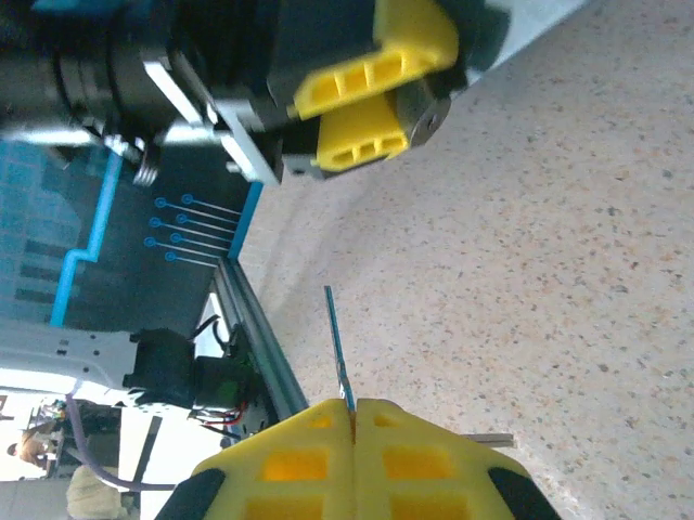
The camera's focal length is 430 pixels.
The real-world distance between the spot at pixel (441,247) and the spot at pixel (251,172) is approximately 154 millimetres.
From the viewpoint of this photo, the spot at pixel (67,62) is 162 millimetres away.
distance from the spot at pixel (67,62) to the spot at pixel (664,47) is roughly 261 millimetres
The real-world distance between the spot at pixel (579,75) and the spot at pixel (619,80) is approximately 25 millimetres.
The camera depth at the spot at pixel (619,80) is 212 millimetres.
